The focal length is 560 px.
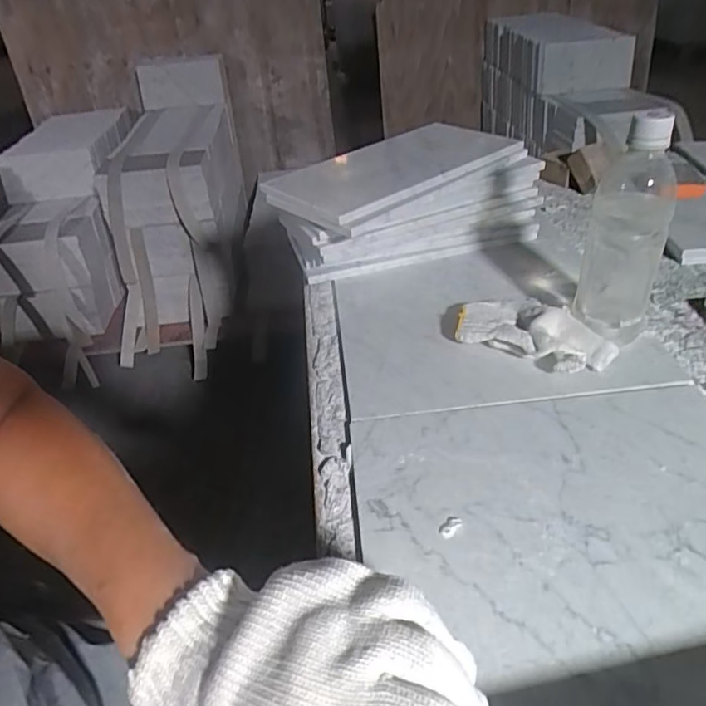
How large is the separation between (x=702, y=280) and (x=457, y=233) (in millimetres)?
289

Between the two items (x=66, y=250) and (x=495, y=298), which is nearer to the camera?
(x=495, y=298)

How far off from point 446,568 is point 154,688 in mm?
204

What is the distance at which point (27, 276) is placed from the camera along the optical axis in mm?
1726

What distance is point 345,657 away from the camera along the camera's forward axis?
208mm

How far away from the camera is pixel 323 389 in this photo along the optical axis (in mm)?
551

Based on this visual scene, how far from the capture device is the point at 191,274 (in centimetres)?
174.4

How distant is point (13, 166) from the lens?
6.529ft

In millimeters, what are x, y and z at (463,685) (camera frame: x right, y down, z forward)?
(43, 131, 220)

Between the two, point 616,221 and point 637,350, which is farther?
point 637,350

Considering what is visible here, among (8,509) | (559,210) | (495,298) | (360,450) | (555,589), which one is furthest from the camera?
(559,210)

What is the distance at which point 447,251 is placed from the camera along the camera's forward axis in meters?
0.732

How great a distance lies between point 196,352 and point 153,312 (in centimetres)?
17.7

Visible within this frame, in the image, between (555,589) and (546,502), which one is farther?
(546,502)

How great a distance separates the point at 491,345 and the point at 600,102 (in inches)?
74.40

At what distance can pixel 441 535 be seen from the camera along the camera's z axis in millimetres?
392

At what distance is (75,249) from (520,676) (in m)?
1.764

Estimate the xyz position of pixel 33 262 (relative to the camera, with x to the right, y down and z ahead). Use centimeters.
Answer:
(-97.8, -27.6, 171.8)

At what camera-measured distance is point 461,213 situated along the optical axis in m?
0.701

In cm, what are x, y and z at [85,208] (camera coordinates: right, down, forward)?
(-88.0, -47.5, 184.8)

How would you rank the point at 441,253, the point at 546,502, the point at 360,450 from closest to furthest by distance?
the point at 546,502 → the point at 360,450 → the point at 441,253

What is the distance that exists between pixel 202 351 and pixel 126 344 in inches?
8.87

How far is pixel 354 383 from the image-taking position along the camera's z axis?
0.533 meters
